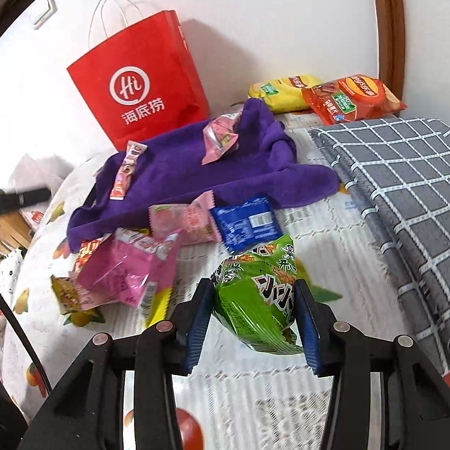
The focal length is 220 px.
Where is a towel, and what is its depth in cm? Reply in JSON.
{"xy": [184, 171], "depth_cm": 32.2}
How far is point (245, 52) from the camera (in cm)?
38.1
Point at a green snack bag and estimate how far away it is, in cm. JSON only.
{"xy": [259, 296], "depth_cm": 10.4}
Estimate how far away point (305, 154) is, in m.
0.291
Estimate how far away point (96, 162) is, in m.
0.480
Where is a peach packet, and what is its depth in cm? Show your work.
Pixel: (184, 223)
Endpoints: (180, 203), (188, 244)
Span in the image = √((188 − 180)² + (244 − 203)²) = 42 px
True span ≈ 4.4 cm
Distance from the camera = focal length × true span / span in the image = 220 × 4.4 / 42 = 23.0 cm
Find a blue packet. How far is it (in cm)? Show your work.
Pixel: (247, 223)
Endpoints: (220, 233), (274, 212)
Span in the image = √((274 − 220)² + (233 − 212)²) = 58 px
True span ≈ 5.7 cm
Distance from the camera = focal length × true span / span in the image = 220 × 5.7 / 58 = 21.6 cm
